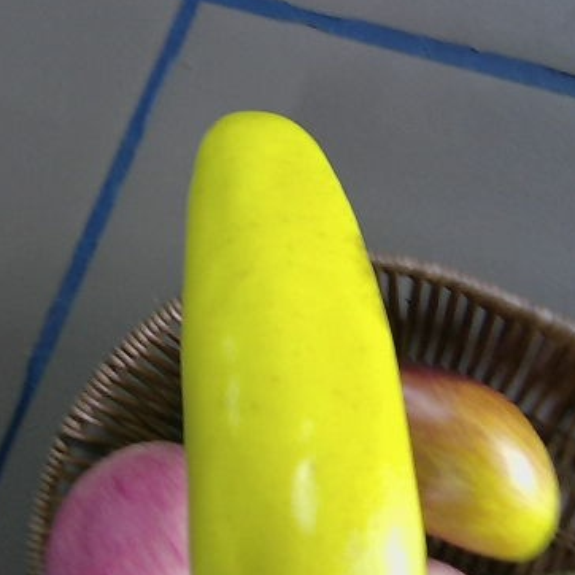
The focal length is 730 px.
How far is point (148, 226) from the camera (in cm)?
34.0
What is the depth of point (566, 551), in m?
0.260
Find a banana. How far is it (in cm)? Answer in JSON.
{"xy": [304, 501], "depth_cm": 10.4}
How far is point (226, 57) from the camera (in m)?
0.345
